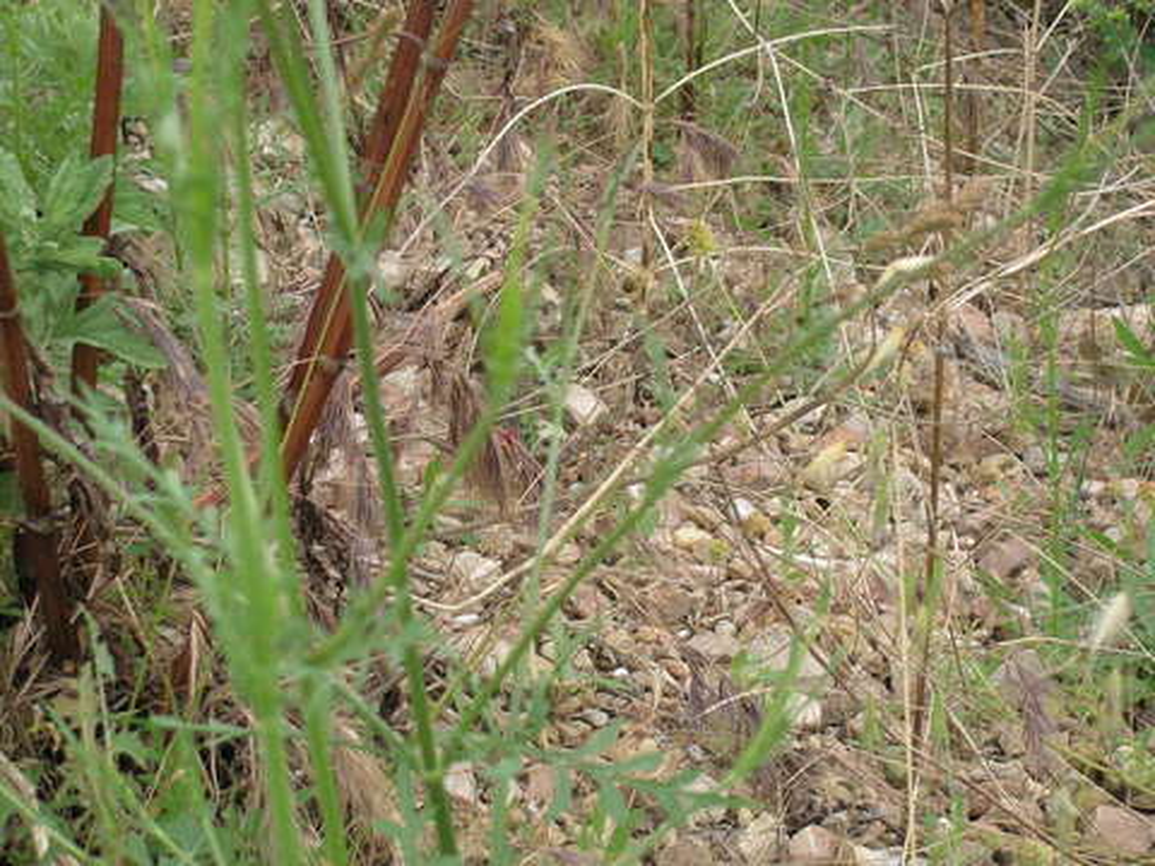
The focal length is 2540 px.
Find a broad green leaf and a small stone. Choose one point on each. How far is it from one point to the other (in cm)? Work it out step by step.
Broad green leaf: pixel (111, 335), depth ≈ 133.7 cm
Small stone: pixel (780, 653), depth ≈ 170.2 cm
Gap in the image plane ≈ 43.0 cm
Depth gap = 170.2 − 133.7 = 36.5 cm
Straight-line distance = √(gap in the image plane² + depth gap²) = √(43.0² + 36.5²) = 56.4 cm
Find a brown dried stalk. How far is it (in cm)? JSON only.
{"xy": [102, 150], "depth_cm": 135.4}
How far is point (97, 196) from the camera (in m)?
1.316
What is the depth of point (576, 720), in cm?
162.8
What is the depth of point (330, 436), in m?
1.417
